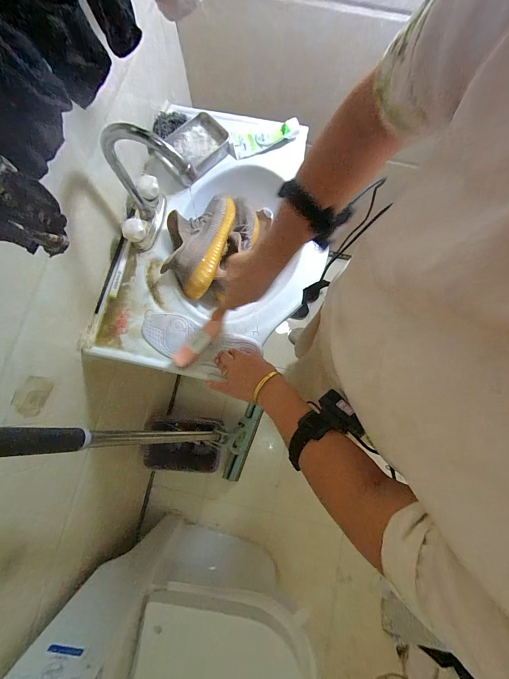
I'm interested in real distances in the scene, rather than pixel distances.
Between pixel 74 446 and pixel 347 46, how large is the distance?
926 millimetres

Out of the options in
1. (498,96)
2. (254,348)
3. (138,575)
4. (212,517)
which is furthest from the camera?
(212,517)

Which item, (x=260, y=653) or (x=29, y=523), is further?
(x=260, y=653)

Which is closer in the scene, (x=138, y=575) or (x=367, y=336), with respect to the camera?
(x=367, y=336)

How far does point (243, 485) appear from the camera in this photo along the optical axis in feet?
3.858

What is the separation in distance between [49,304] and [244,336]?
32.2cm

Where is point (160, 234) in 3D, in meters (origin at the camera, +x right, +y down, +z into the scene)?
(-0.197, -0.221, 0.575)

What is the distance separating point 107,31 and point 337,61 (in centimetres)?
56.9

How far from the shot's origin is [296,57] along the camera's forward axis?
628 millimetres

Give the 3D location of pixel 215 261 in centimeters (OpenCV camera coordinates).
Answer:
(-7.8, -15.5, 54.2)

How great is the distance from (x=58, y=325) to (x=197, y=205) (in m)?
0.384

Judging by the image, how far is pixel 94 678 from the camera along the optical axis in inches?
19.45

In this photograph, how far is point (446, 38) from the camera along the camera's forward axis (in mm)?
177

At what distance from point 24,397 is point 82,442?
131 mm

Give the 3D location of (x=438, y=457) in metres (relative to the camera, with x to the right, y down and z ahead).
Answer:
(0.116, 0.074, 0.172)

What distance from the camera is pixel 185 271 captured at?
54.9cm

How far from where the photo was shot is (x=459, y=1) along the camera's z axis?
0.167 metres

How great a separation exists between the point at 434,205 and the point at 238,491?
4.078 feet

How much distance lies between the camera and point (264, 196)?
0.641 metres

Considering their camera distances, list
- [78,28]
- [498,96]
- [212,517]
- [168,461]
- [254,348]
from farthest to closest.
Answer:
[212,517] > [168,461] > [254,348] > [78,28] > [498,96]

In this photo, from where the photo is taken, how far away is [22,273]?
368 mm

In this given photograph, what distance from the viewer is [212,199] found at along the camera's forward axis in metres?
0.630

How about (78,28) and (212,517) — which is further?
(212,517)
